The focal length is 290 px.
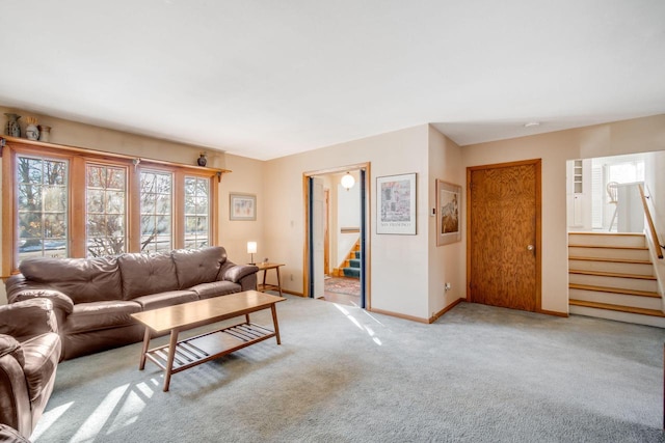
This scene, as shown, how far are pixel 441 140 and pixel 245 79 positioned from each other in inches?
106

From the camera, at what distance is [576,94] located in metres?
2.81

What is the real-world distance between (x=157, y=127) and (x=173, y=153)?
752 mm

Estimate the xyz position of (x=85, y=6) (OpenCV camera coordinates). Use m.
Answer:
(-1.40, -1.22, 1.66)

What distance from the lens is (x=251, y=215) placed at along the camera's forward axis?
5570mm

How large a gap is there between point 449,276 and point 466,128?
210 cm

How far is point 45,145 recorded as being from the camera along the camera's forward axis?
129 inches

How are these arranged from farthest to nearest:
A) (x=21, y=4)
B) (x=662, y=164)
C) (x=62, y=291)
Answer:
(x=662, y=164)
(x=62, y=291)
(x=21, y=4)

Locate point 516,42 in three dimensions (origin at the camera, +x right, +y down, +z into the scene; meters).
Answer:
(1.24, -1.21, 1.98)

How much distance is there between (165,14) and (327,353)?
9.42 feet

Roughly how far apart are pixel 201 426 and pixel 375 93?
9.66 feet

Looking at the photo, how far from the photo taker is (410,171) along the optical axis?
150 inches

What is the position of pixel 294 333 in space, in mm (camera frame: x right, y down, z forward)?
(-429, 1270, 3322)

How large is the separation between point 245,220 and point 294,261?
1.22 meters

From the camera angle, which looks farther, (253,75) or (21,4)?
(253,75)

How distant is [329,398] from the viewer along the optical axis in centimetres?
208

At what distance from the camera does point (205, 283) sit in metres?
4.10

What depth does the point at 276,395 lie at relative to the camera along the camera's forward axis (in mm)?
2127

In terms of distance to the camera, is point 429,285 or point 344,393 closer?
point 344,393

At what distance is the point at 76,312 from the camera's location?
274cm

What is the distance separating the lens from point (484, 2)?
5.36 ft

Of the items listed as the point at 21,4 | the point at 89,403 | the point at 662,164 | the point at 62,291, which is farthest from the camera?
the point at 662,164

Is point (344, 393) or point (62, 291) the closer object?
point (344, 393)
